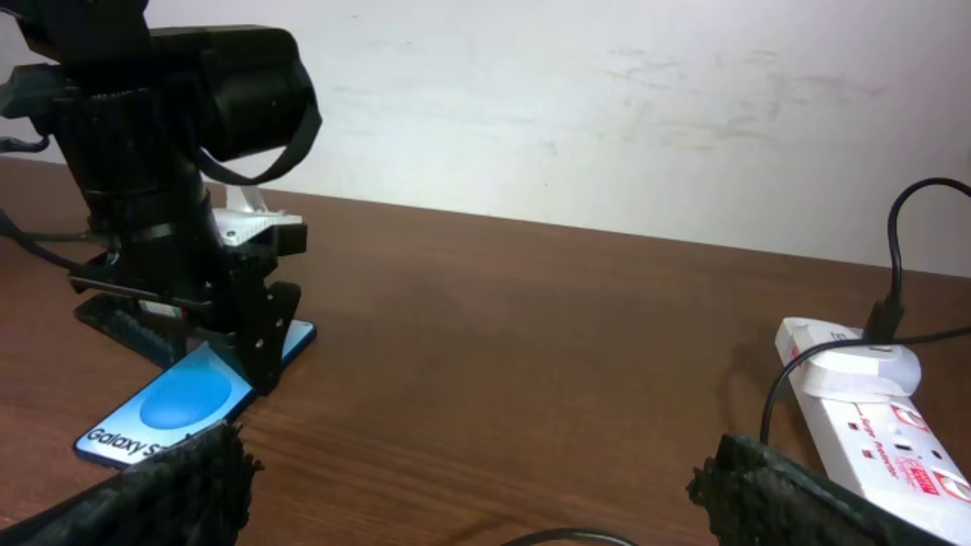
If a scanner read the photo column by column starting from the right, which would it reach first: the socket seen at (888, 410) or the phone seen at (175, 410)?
The socket.
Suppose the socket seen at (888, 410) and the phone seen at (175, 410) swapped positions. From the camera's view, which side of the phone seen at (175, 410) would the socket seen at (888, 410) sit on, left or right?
Left.
